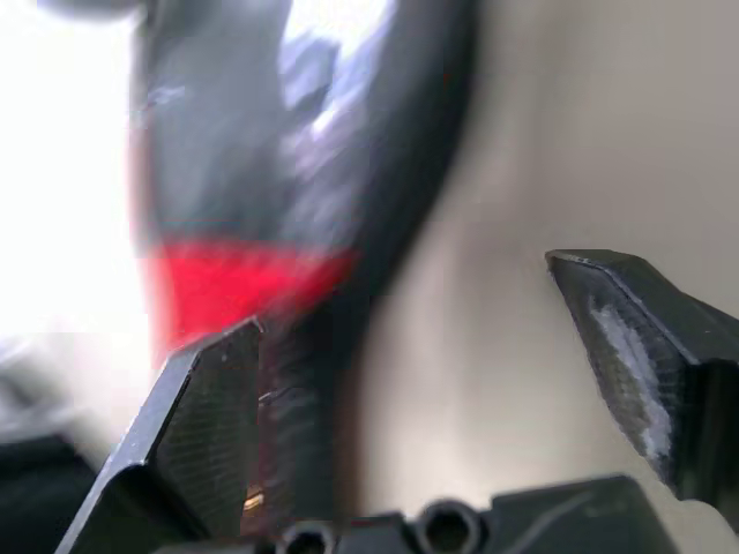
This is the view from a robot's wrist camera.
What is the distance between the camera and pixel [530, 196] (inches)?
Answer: 4.0 inches
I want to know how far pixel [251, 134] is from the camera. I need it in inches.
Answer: 5.4 inches
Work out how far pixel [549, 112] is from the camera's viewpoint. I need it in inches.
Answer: 3.9 inches
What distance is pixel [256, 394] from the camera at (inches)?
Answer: 3.8 inches
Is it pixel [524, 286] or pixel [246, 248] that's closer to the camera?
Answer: pixel [524, 286]
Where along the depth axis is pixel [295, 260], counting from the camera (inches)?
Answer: 4.8 inches
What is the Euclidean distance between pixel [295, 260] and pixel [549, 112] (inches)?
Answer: 2.8 inches
